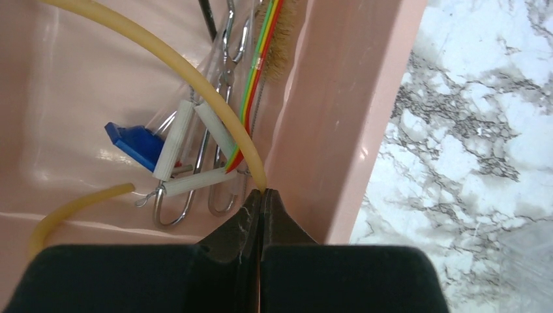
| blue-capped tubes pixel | blue-capped tubes not found |
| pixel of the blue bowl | not in frame |
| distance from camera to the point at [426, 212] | 31.0 centimetres |
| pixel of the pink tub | [325, 117] |
